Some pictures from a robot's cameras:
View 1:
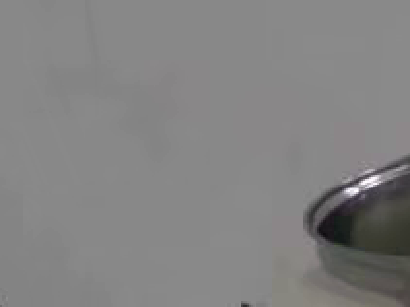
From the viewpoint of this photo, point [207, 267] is 26.2in away.
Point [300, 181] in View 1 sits 26.8in from the camera.
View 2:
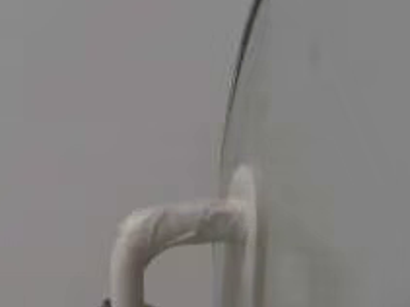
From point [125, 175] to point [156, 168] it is 1.1in.
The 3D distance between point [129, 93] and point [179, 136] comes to 2.2in.
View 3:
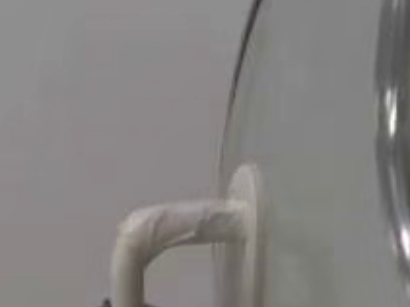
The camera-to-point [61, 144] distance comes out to 20.5in.
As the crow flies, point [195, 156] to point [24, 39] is 6.8in.
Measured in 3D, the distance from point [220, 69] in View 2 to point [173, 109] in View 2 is 2.0in.
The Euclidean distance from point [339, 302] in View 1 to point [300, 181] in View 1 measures 13.9in.
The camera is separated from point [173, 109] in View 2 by 21.8in.
